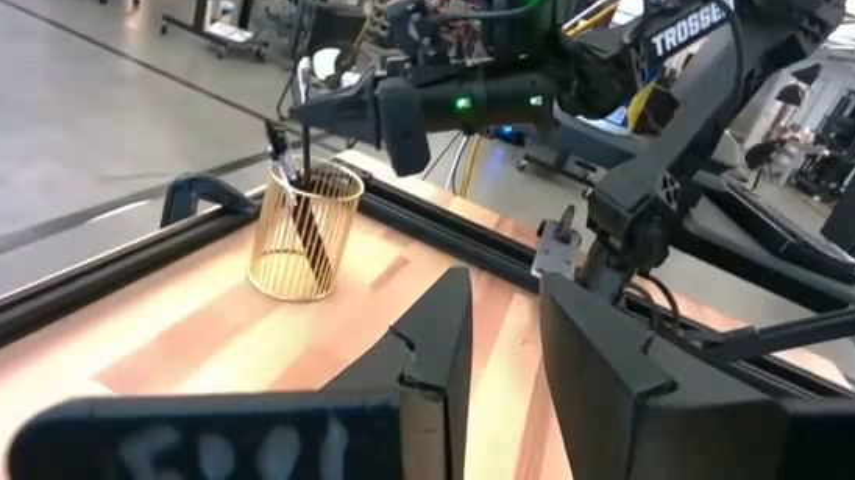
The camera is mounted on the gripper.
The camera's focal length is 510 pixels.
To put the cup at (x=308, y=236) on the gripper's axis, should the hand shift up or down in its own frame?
Down.

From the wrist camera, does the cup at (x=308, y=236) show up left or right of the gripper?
Left.

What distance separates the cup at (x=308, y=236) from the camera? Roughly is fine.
41 cm.

